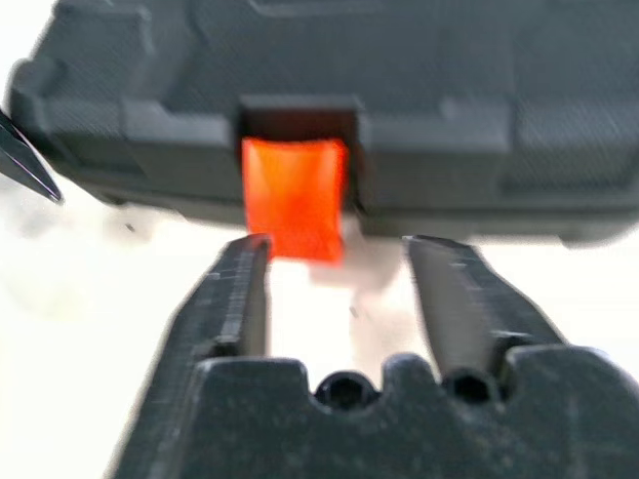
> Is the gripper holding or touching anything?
No, its jaws look open with nothing between them.
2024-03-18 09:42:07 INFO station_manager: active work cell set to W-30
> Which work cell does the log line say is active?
The active work cell is W-30.
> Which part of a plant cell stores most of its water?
The central vacuole
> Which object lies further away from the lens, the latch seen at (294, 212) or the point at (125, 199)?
the point at (125, 199)
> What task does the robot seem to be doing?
Reaching for a case's latch
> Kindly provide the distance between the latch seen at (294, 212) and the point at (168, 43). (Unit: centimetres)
7.9 cm
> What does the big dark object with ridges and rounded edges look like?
A hard plastic case
